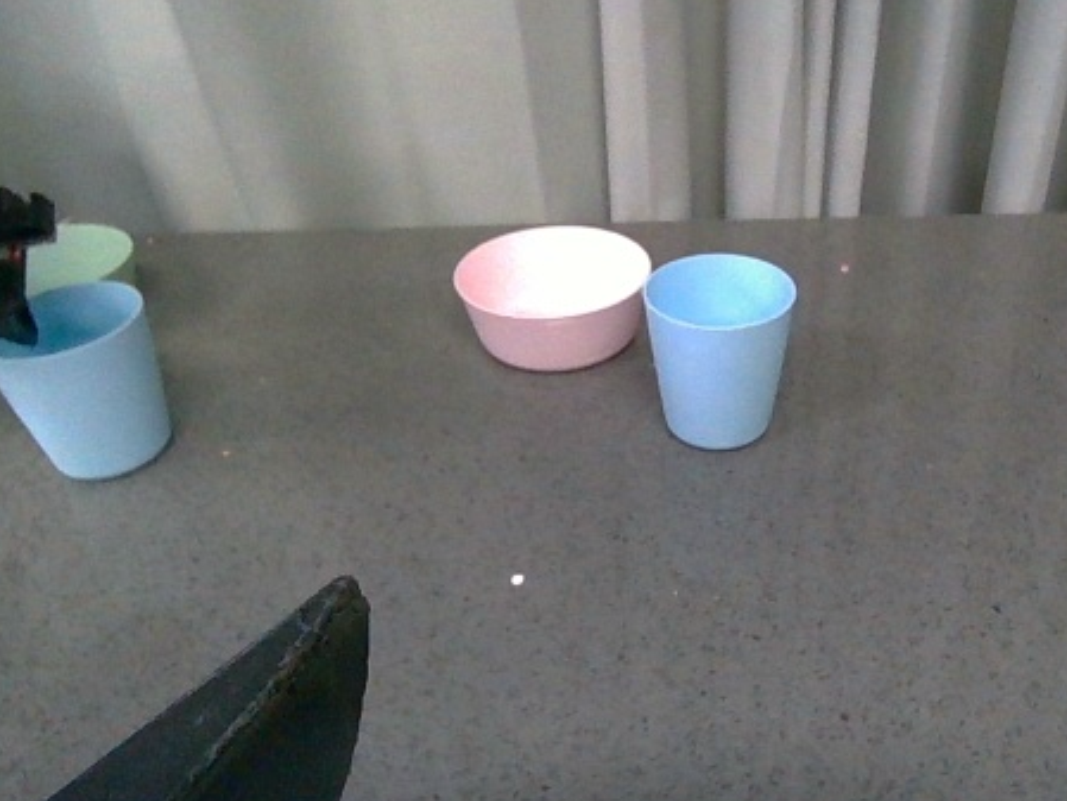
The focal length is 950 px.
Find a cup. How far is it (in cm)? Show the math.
Pixel: (716, 305)
Opposite edges: (720, 255), (720, 448)
Apparent span = 448 - 255 = 193 px
True span ≈ 10.2 cm
Depth = focal length · true span / apparent span = 950 · 10.2 / 193 = 50.2 cm
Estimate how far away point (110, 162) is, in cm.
73.0
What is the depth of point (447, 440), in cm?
50.7
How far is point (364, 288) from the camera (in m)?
0.653
